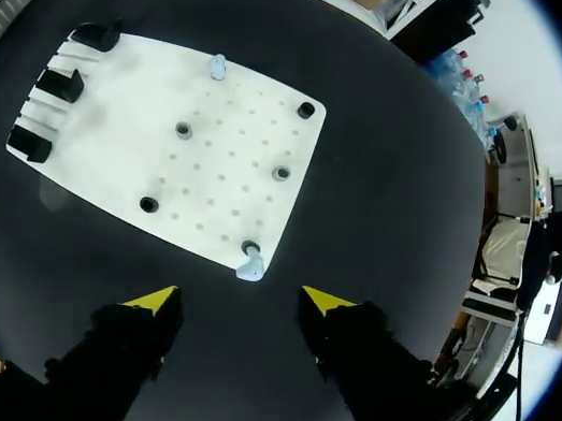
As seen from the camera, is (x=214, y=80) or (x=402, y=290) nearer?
(x=214, y=80)

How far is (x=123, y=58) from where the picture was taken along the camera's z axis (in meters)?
0.133

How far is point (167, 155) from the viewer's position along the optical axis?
0.150 meters

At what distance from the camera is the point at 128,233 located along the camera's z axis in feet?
0.480

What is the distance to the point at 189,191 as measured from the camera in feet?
0.509

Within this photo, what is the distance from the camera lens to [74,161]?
12.5 cm

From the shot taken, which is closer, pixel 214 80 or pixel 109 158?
pixel 109 158

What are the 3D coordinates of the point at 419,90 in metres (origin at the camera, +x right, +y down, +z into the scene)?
(0.202, -0.164, 0.243)

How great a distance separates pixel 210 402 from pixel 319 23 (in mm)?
438

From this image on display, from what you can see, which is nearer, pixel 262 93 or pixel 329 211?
pixel 262 93

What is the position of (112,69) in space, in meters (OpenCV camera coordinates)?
(-0.144, -0.129, 0.131)

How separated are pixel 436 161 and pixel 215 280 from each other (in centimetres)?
29.6

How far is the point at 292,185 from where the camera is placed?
7.06 inches

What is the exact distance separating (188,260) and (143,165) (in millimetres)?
80

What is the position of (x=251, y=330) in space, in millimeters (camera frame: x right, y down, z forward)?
(-22, 103, 175)

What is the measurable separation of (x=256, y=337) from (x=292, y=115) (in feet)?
0.635

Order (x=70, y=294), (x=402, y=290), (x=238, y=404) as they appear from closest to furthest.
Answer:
(x=70, y=294)
(x=238, y=404)
(x=402, y=290)

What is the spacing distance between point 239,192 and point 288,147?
0.178ft

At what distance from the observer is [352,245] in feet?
0.661

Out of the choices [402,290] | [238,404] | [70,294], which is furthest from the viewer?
[402,290]

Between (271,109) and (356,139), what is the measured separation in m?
0.087

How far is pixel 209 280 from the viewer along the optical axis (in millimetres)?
165

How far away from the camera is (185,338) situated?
158 mm
